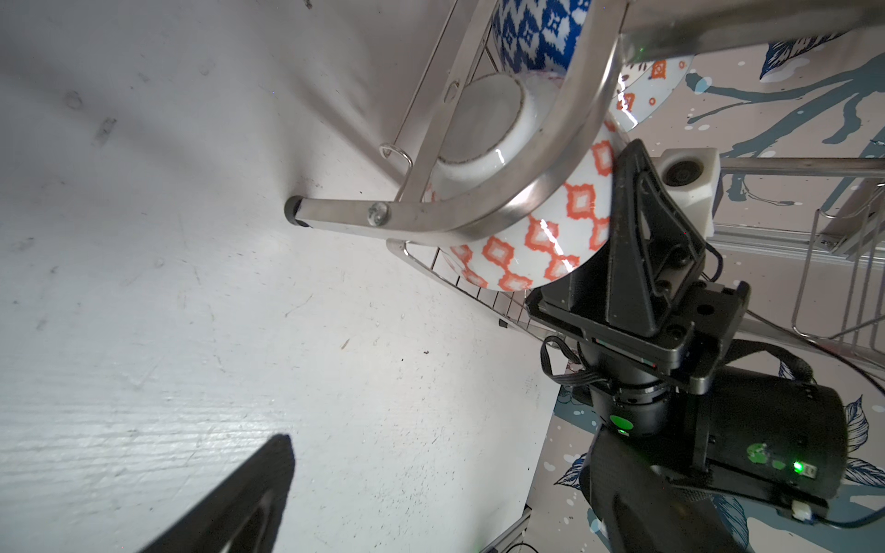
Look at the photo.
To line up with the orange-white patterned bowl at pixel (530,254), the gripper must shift right.
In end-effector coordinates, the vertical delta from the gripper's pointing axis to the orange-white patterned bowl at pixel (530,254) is 3 centimetres up.
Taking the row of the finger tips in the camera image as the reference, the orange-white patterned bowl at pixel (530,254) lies above it.
